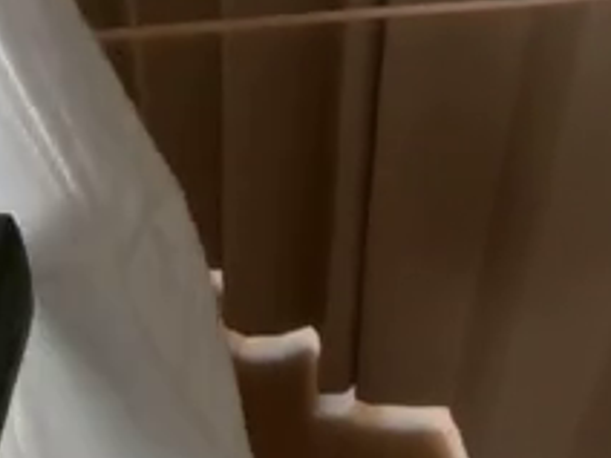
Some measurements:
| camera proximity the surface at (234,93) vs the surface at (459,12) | The surface at (459,12). |
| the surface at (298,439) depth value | 1.40 m. |
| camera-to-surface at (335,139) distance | 1.14 m. |
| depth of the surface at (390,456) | 1.38 m. |
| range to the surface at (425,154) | 1.07 m. |
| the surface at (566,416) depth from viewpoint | 1.24 m. |
